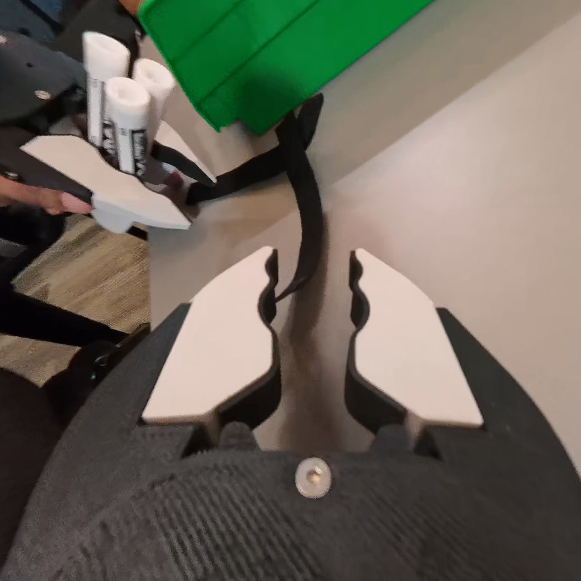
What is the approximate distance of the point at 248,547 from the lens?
46 millimetres

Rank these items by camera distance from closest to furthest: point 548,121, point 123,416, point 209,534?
point 209,534
point 123,416
point 548,121

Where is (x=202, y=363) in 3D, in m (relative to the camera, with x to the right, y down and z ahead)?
(-0.021, 0.017, 0.079)

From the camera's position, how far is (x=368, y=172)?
0.174 m

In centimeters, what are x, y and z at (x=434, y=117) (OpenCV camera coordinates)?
(8.4, -10.1, 16.1)

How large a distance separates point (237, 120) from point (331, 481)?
0.888ft

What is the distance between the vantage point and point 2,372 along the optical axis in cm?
28.4

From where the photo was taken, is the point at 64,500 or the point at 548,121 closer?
the point at 64,500

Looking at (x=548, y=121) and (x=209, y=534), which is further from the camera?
(x=548, y=121)

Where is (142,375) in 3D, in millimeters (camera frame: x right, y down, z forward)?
(-34, 19, 77)

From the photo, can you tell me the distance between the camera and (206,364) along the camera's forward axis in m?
0.078

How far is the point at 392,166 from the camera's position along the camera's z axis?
0.546 feet

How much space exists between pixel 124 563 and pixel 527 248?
0.158m

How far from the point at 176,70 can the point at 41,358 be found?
197.4 cm

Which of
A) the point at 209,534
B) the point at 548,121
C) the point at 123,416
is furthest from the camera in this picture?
the point at 548,121

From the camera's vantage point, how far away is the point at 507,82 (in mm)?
145

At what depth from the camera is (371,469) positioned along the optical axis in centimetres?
5.3

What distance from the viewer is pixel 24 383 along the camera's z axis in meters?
0.282

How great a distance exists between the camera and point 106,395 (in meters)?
0.073

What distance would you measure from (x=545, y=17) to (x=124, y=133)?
23.9 centimetres

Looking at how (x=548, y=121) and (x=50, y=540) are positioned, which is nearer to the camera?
(x=50, y=540)

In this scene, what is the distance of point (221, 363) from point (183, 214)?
16.0 centimetres

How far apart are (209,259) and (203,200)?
5.5 cm
